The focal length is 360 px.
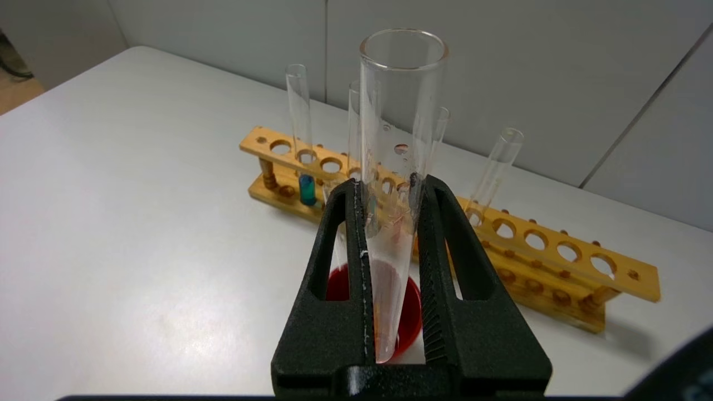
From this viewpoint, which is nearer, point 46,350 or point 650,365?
point 46,350

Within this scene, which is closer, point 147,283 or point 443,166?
point 147,283

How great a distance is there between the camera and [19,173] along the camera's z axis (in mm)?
437

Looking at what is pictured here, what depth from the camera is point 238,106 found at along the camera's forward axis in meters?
0.56

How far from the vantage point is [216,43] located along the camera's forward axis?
1.945 ft

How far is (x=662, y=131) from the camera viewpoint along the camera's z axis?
1.347 feet

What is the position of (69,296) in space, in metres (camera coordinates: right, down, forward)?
(-0.277, 0.088, 0.344)

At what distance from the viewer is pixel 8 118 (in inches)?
19.68

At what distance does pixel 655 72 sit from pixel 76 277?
2.053 feet

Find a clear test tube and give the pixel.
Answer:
[401, 112]

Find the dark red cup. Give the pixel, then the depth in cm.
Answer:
(411, 312), 28.2 cm

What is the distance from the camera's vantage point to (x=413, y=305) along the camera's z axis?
28.0cm

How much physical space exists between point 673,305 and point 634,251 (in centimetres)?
7.0

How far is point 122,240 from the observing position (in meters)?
0.39

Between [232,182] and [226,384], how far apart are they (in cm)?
24.1

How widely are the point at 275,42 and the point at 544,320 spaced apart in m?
0.52

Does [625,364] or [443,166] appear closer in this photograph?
[625,364]

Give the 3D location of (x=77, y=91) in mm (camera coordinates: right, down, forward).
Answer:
(-435, -176, 556)

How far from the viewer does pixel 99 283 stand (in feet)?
1.17
